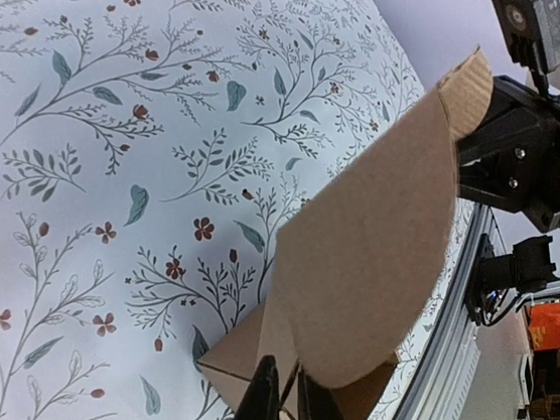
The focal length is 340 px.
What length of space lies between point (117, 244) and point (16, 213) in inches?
2.56

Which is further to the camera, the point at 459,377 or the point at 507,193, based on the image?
the point at 459,377

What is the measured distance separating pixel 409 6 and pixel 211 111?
548 millimetres

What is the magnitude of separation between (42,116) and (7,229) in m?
0.073

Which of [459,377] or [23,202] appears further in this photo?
[459,377]

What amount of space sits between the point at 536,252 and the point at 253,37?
1.700 ft

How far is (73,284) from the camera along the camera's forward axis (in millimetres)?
170

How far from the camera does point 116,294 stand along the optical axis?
185 millimetres

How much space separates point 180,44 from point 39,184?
0.161 meters

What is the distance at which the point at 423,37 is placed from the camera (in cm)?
58.6

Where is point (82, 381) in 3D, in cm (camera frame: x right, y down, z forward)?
(-11.2, 9.8, 15.7)

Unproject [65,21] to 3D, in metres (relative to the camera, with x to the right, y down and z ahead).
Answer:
(-0.158, -0.135, 0.191)

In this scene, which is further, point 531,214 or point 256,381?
point 531,214

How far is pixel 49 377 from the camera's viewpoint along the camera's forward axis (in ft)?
0.480

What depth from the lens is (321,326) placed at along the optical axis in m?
0.084

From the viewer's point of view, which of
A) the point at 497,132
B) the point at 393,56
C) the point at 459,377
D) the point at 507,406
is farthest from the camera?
the point at 507,406

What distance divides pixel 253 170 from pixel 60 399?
0.214 meters

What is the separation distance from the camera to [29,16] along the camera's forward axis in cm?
17.2

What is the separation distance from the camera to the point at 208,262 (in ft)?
0.757

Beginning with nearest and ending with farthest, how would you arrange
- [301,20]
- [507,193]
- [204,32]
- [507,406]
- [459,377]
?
[507,193], [204,32], [301,20], [459,377], [507,406]

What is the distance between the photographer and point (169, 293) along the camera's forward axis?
20.7cm

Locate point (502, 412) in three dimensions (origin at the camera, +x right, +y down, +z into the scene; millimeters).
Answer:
(463, 436, 536)

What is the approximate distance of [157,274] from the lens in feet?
0.673
